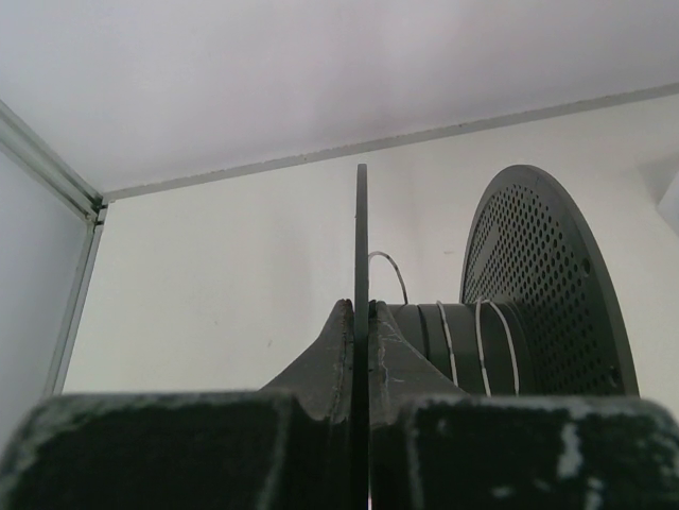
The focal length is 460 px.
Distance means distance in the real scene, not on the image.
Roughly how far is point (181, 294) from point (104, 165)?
0.241 meters

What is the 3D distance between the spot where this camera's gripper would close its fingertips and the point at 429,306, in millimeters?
44

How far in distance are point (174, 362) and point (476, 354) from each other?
42.4 cm

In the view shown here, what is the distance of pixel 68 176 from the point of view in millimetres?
654

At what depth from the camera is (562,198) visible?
14.5cm

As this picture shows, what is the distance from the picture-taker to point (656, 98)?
569mm

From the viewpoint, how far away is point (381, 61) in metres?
0.539

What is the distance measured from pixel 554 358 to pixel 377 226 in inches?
16.31

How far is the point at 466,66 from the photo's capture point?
1.801ft

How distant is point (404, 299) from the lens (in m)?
0.491

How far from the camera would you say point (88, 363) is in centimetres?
53.5

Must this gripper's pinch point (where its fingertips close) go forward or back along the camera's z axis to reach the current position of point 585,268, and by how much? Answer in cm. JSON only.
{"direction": "back", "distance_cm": 1.9}

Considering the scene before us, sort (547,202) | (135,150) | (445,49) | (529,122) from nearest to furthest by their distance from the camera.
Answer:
(547,202) → (445,49) → (529,122) → (135,150)

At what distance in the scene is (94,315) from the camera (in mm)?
569

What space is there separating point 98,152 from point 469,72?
0.501 m

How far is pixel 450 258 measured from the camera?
1.665 feet

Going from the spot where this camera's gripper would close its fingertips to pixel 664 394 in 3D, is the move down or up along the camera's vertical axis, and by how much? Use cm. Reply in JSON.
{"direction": "down", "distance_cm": 10.8}

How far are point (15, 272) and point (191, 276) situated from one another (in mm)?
208

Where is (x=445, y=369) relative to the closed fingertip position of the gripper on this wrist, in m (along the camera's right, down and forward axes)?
(0.031, 0.024, 0.016)

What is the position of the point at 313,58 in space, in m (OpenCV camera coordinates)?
(-0.029, -0.228, 0.533)

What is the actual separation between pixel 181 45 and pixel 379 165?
10.55 inches

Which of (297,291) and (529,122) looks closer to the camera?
(297,291)

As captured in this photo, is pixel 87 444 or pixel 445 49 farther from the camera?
pixel 445 49

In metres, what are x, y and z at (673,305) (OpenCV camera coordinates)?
(0.331, 0.050, 0.428)

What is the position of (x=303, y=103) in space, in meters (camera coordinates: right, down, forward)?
(-0.044, -0.193, 0.585)

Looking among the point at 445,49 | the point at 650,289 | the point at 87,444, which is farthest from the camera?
the point at 445,49

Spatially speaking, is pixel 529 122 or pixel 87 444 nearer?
pixel 87 444
